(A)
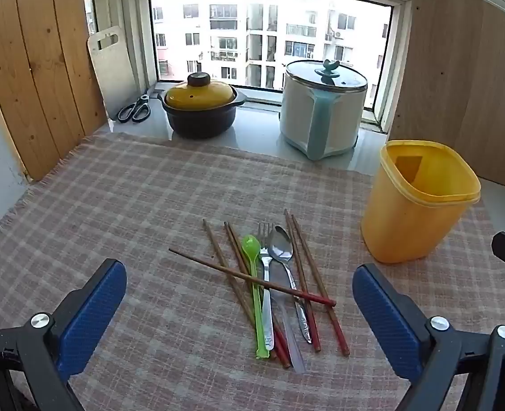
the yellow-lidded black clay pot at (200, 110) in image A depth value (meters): 0.503
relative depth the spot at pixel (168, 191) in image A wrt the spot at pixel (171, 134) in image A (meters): -0.132
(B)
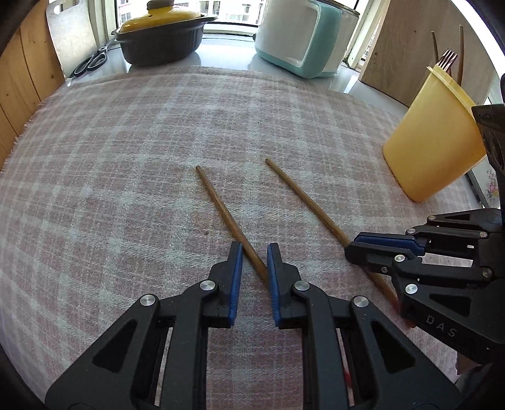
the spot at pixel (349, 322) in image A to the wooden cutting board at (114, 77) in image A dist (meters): 0.726
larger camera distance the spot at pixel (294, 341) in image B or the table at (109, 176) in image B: table at (109, 176) in image B
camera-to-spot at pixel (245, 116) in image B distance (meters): 0.192
